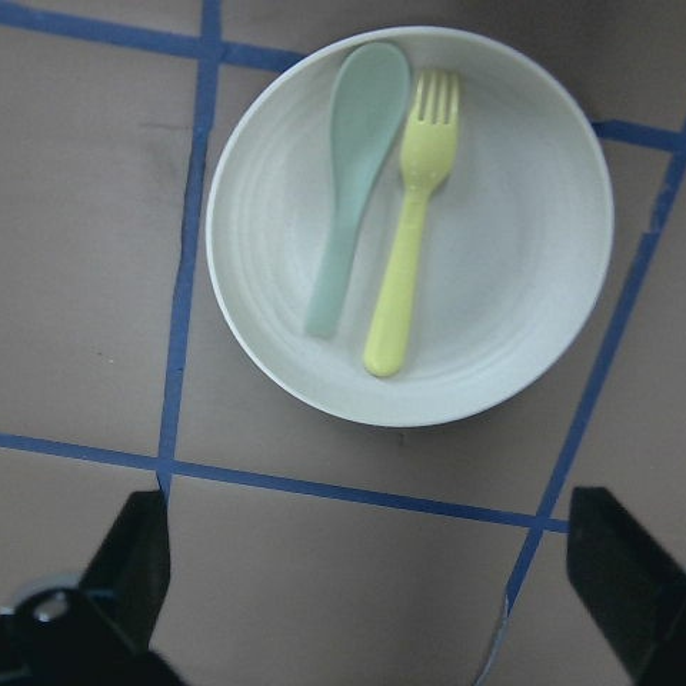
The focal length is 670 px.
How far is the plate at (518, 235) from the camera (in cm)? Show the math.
Real size ≈ 19.5 cm
Edge pixels: (206, 227), (612, 227)
Size in pixels = 612 - 206 = 406 px
Distance from the camera = focal length × real size / size in pixels = 670 × 19.5 / 406 = 32.2 cm
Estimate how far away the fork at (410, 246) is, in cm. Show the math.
Real size ≈ 15.7 cm
Edge pixels: (387, 376), (442, 70)
Size in pixels = √((442 - 387)² + (376 - 70)²) = 311 px
Distance from the camera = focal length × real size / size in pixels = 670 × 15.7 / 311 = 33.8 cm
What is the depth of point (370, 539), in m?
0.429
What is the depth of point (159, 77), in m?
0.317
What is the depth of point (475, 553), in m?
0.434
